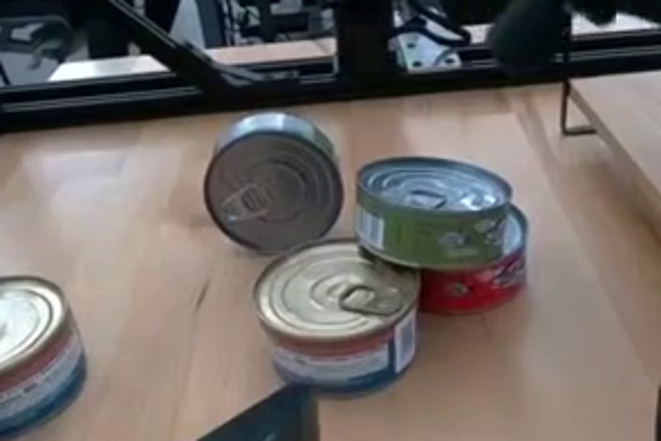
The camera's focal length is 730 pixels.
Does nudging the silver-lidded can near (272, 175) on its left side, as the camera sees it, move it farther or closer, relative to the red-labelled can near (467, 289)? closer
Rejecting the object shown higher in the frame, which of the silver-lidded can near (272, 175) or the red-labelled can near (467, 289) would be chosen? the red-labelled can
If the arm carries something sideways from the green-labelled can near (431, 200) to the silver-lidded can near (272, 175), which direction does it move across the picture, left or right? left
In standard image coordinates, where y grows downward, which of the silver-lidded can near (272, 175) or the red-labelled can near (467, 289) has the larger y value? the red-labelled can
